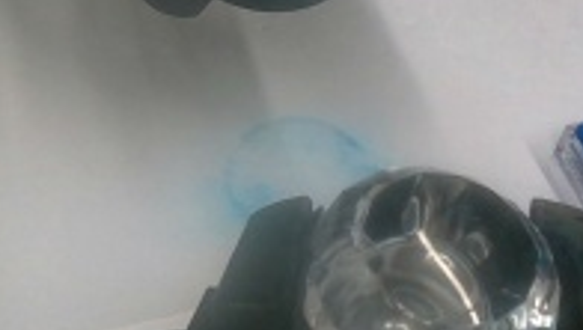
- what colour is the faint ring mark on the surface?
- the ring mark is light blue.
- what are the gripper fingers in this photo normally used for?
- they're used for grabbing and holding things.
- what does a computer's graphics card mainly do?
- it mainly does the work of drawing images for the screen.
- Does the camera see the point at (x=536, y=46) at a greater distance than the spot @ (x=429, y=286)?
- Yep
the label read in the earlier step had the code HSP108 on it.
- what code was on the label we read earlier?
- the code on the label was HSP108.
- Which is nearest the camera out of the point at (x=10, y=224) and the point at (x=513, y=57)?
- The point at (x=10, y=224)
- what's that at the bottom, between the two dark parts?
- it's a clear, shiny, rounded object that looks like glass or plastic.
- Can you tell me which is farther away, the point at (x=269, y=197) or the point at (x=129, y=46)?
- The point at (x=129, y=46)
